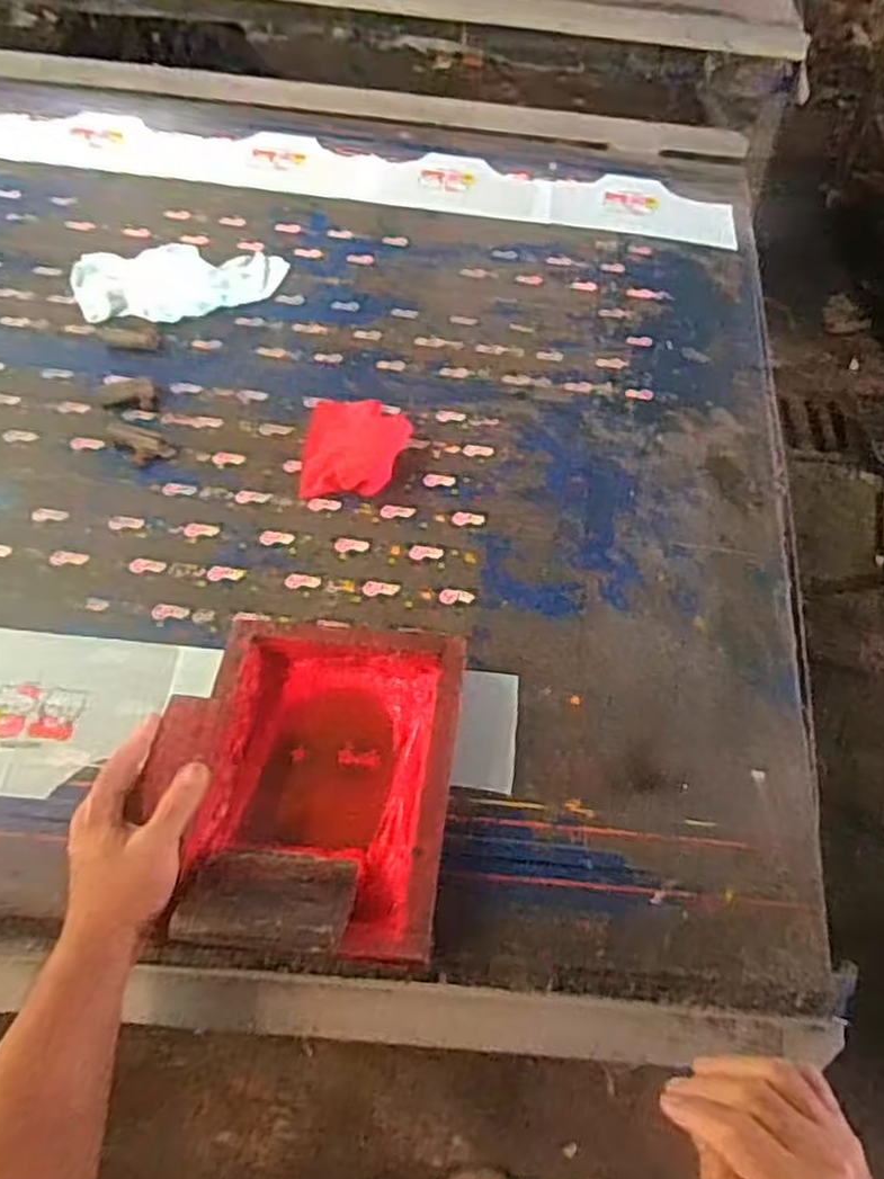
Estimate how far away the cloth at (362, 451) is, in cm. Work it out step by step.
Edges: (302, 447), (407, 447)
Physical size ≈ 11.6 cm
Apparent size = 407 − 302 = 105 px
Focal length ≈ 810 px
Depth = focal length × physical size ÷ apparent size = 810 × 11.6 ÷ 105 = 89.5 cm
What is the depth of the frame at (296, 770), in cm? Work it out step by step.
Edges: (302, 623), (300, 956)
Physical size ≈ 27.7 cm
Apparent size = √((302 − 300)² + (956 − 623)²) = 333 px
Depth = focal length × physical size ÷ apparent size = 810 × 27.7 ÷ 333 = 67.4 cm
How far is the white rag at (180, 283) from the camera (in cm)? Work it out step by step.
Edges: (69, 282), (283, 282)
Physical size ≈ 27.4 cm
Apparent size = 283 − 69 = 214 px
Depth = focal length × physical size ÷ apparent size = 810 × 27.4 ÷ 214 = 103.7 cm
